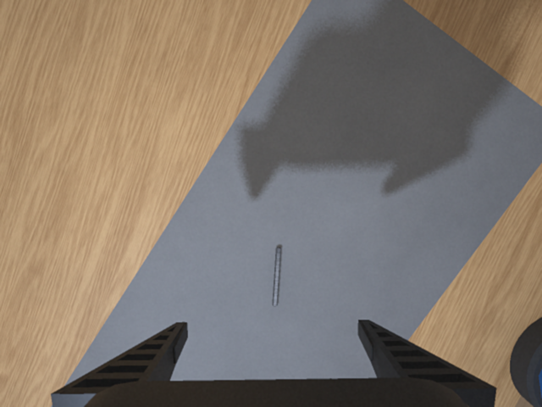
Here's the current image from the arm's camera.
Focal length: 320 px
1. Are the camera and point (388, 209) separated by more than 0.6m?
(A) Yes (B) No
B
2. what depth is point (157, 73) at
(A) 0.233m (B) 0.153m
A
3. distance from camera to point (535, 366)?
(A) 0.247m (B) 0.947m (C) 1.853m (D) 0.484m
A
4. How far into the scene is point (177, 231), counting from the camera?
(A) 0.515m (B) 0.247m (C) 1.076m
B
